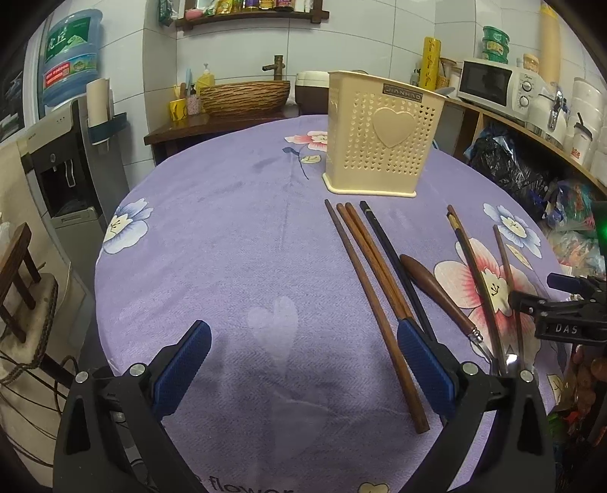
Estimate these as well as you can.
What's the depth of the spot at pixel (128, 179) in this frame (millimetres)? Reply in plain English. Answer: I'd estimate 782mm.
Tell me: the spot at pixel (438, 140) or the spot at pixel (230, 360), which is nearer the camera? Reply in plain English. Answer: The spot at pixel (230, 360) is nearer.
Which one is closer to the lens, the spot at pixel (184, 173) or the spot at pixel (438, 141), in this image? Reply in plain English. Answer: It looks like the spot at pixel (184, 173) is nearer.
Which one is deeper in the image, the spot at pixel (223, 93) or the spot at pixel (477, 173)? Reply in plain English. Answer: The spot at pixel (223, 93) is the farther one.
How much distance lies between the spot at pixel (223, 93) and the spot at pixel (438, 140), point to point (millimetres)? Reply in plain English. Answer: That's roughly 1170mm.
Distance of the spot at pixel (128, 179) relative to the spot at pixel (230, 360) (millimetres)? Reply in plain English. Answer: Best guess: 1065mm.
